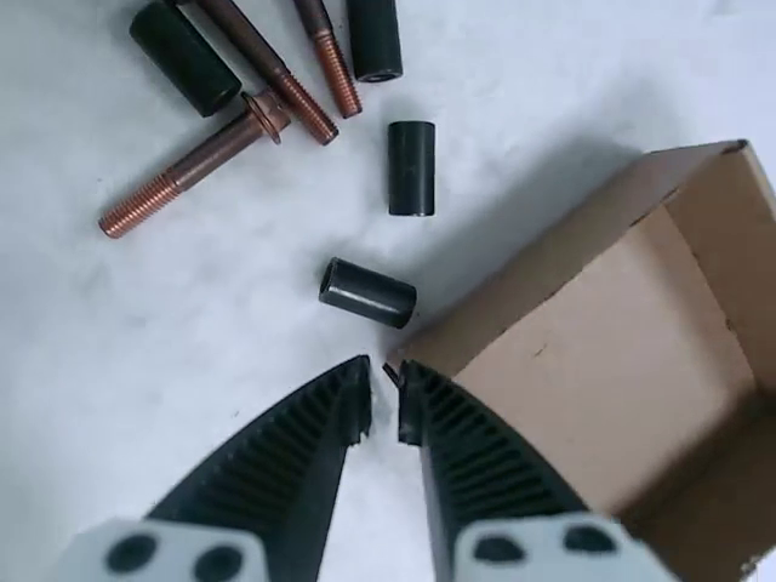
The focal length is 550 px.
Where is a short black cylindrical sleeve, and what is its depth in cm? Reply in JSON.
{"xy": [366, 292], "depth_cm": 20.1}
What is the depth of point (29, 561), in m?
0.196
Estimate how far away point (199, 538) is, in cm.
7.4
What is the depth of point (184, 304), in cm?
20.0
